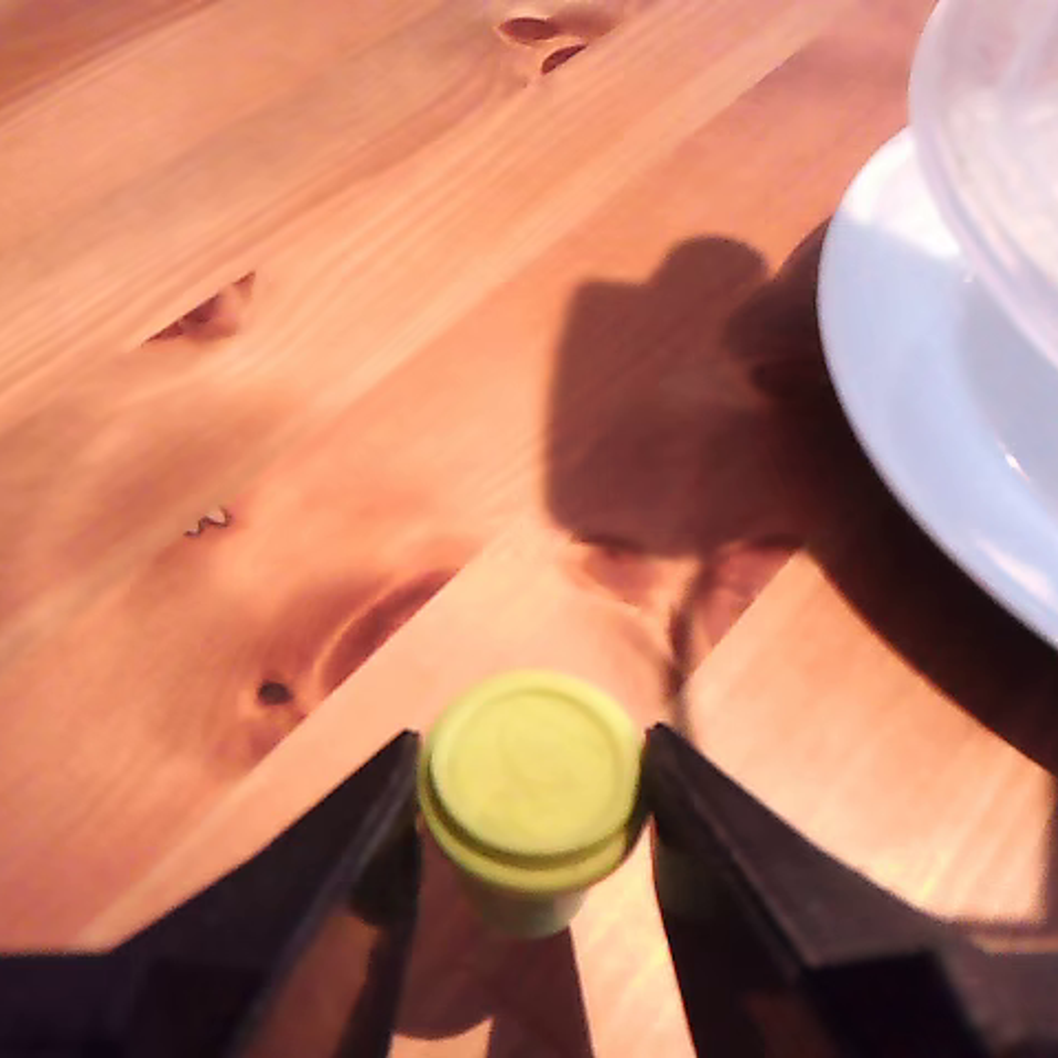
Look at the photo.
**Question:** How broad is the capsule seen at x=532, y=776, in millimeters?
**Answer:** 28 millimeters

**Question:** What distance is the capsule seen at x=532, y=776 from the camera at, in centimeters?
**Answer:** 12.2 centimeters

